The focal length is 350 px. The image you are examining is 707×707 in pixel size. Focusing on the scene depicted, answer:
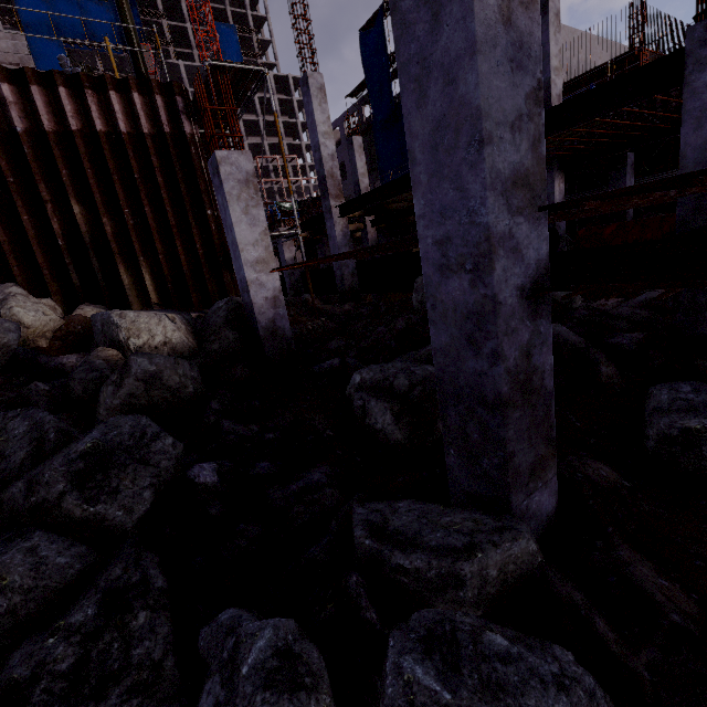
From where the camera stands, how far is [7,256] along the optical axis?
7.92 meters

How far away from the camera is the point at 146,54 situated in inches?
2144

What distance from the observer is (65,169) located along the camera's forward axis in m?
8.28

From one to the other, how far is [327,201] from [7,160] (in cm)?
826

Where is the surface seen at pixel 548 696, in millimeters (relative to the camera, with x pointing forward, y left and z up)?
(1321, -729, -1282)

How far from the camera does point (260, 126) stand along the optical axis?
222ft

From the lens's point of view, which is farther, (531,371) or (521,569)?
(531,371)

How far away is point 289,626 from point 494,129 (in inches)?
110

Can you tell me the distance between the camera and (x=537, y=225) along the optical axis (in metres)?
2.31

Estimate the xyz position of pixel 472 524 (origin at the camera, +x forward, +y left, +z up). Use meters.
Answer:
(2.32, -0.78, -1.12)

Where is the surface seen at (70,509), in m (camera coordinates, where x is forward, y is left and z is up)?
(2.62, 2.10, -1.16)

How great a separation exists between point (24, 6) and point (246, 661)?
277ft

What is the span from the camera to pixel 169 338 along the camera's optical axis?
6.23 metres

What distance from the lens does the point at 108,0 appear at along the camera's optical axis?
55156mm

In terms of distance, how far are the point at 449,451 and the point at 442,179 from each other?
206 cm

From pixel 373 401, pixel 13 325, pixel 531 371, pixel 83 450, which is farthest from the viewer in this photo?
pixel 13 325

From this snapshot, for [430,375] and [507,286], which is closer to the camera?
[507,286]

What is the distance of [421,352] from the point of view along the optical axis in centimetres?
553

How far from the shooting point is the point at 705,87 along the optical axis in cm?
452

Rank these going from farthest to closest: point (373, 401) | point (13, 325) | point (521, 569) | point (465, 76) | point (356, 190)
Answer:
point (356, 190) > point (13, 325) > point (373, 401) > point (521, 569) > point (465, 76)

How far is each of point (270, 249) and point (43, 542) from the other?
5.16 meters

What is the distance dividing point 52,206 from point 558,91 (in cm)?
1392
